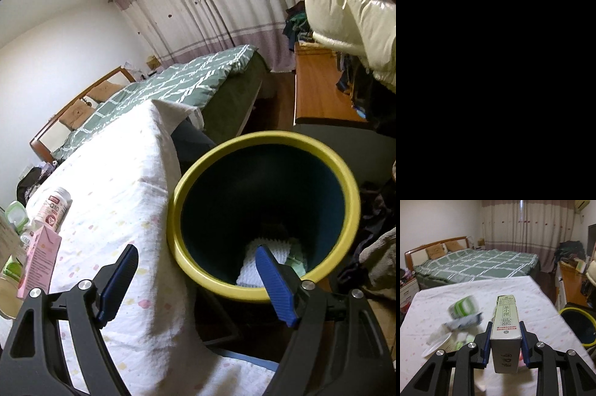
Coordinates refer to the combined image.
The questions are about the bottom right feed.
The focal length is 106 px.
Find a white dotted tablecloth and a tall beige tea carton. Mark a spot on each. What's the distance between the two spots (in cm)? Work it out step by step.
White dotted tablecloth: pixel (464, 293), depth ~ 45.6 cm
Tall beige tea carton: pixel (506, 317), depth ~ 12.9 cm
Offset across the image ~ 19.0 cm
Depth offset = 45.6 - 12.9 = 32.7 cm
Distance = sqrt(offset across the image**2 + depth offset**2) = sqrt(19.0**2 + 32.7**2) = 37.8 cm
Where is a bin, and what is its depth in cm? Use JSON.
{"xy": [571, 309], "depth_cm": 44.8}
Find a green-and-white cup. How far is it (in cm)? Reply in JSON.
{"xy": [464, 307], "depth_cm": 24.3}
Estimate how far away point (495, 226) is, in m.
2.767
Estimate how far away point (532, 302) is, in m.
0.407
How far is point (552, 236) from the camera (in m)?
2.315
